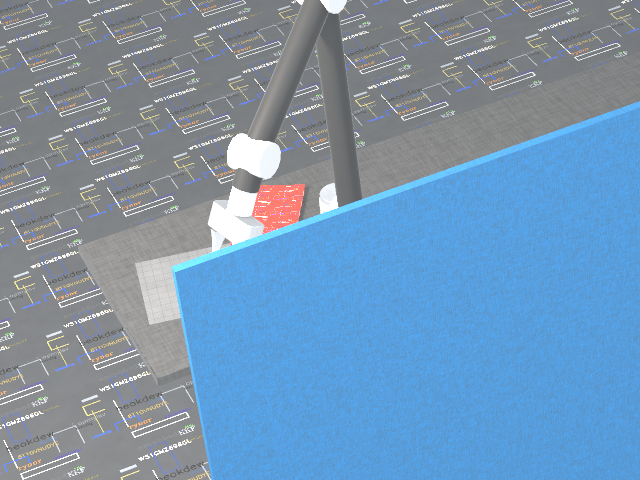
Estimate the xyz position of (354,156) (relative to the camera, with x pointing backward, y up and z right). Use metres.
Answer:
(-4.637, 0.186, 0.077)

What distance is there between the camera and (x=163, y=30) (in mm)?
7061

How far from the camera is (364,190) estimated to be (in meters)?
5.129

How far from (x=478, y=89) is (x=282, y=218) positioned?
169.9 cm

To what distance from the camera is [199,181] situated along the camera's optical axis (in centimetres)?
634.9

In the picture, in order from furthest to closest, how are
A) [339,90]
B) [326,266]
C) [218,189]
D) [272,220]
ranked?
1. [218,189]
2. [272,220]
3. [339,90]
4. [326,266]

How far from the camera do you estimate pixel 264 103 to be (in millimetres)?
4290

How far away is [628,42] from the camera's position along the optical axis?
6707 mm

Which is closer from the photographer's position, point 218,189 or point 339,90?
point 339,90

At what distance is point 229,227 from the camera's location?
4308 mm

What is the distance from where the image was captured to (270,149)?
4.249 metres

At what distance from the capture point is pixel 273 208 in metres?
5.085

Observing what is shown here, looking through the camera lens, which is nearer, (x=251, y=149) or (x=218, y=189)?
(x=251, y=149)

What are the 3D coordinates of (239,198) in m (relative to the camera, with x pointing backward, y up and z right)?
(-4.284, 0.085, -0.165)

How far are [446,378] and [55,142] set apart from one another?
2.456m

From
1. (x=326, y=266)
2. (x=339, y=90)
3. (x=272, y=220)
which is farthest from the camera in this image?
(x=272, y=220)

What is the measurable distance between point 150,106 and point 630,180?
261.5 cm

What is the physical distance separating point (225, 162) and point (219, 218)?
2.092 m

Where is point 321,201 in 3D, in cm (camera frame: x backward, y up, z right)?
(-495.0, 9.1, 0.4)

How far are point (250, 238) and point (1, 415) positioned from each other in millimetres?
1573

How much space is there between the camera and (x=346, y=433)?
4455 mm

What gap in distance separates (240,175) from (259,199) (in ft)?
2.791
